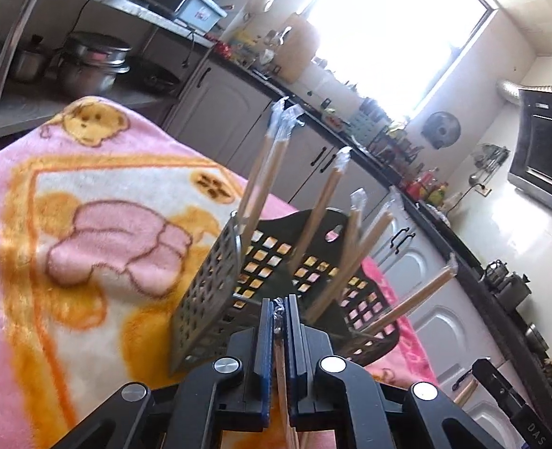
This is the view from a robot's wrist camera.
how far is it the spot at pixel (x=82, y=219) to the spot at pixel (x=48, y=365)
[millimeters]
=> 166
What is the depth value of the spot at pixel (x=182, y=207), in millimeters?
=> 405
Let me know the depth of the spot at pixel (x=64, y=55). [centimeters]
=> 60.6
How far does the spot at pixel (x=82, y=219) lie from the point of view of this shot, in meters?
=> 0.263
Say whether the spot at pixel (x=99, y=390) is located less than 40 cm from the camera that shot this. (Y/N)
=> Y
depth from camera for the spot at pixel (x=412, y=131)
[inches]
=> 76.0
